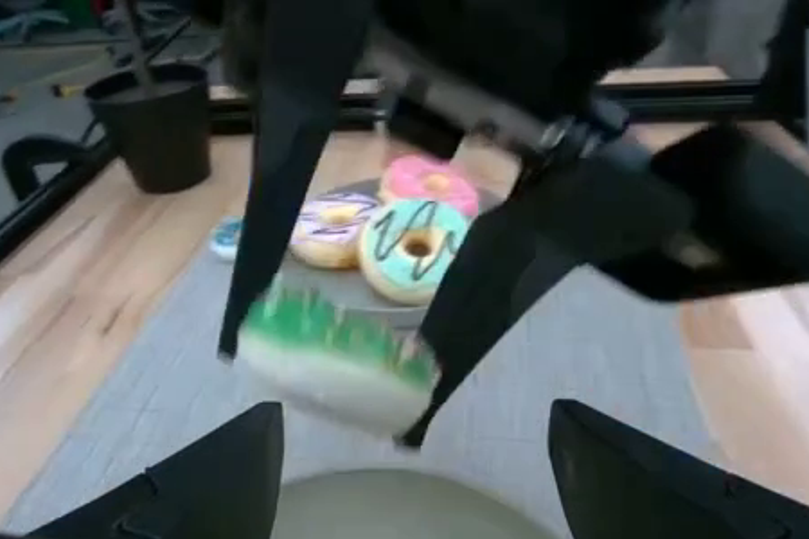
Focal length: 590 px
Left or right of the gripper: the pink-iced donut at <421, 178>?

Right.

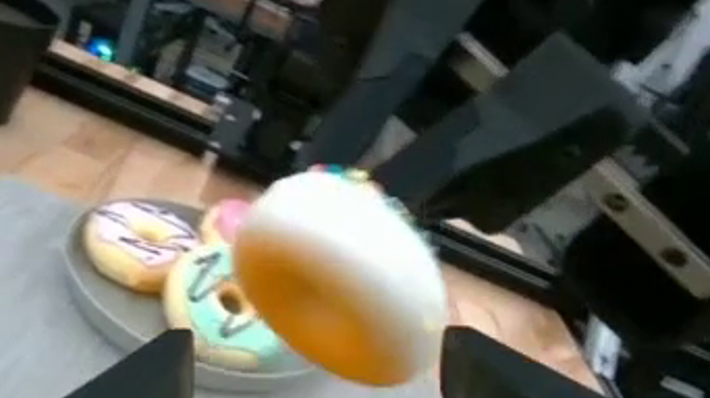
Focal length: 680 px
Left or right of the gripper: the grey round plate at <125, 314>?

Left.

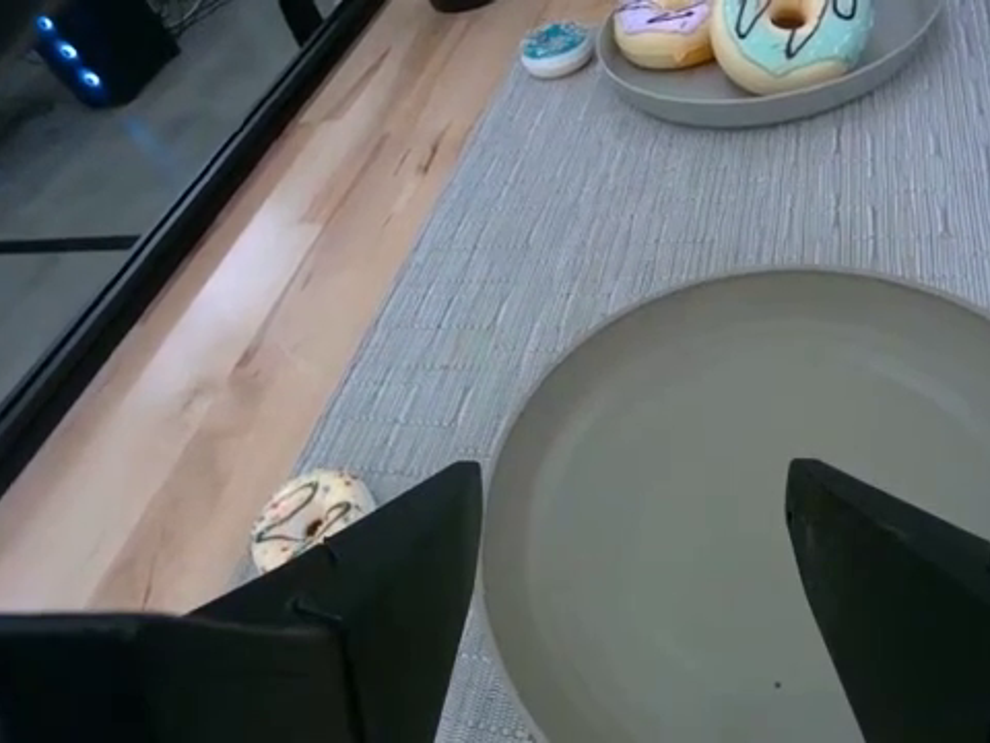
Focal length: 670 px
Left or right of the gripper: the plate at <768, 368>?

Right.

